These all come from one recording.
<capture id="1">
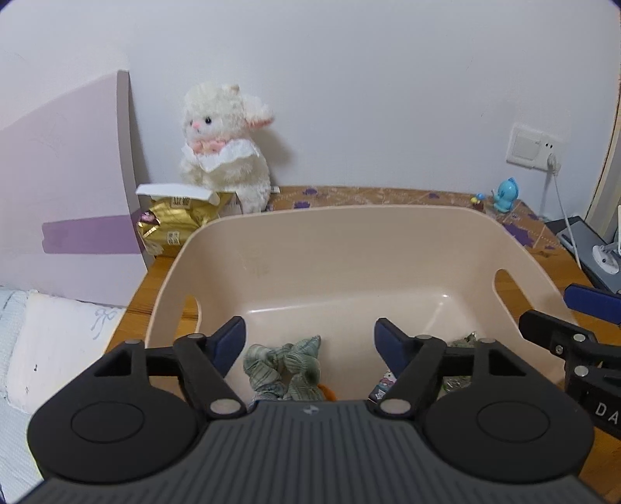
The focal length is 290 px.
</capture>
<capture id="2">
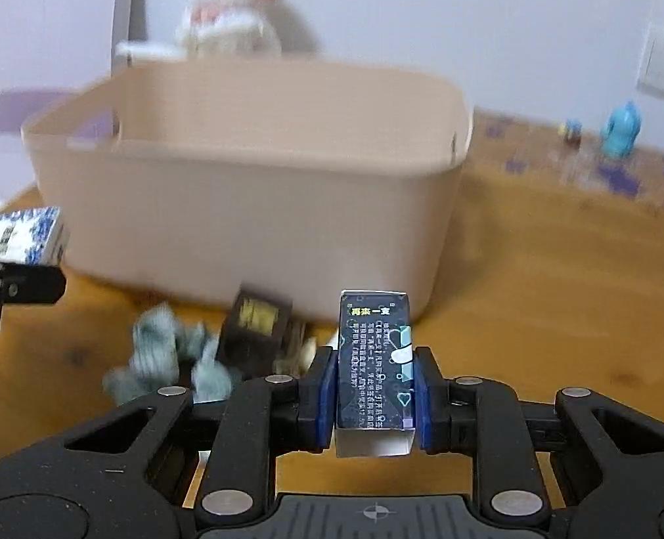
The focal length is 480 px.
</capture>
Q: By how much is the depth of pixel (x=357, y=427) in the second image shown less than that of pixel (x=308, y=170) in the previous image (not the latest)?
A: 0.436 metres
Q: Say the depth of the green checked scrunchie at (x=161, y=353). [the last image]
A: Approx. 0.249 metres
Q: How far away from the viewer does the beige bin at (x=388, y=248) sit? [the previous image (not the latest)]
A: Approx. 0.292 metres
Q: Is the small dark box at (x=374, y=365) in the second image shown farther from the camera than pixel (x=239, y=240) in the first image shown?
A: No
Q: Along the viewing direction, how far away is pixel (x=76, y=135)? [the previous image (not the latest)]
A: Approx. 0.417 metres
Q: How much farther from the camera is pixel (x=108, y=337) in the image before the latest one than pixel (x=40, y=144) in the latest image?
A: 0.289 metres
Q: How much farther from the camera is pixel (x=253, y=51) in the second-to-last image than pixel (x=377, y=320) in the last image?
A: 0.265 metres
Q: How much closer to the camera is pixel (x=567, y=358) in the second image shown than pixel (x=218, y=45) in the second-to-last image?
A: 0.112 metres
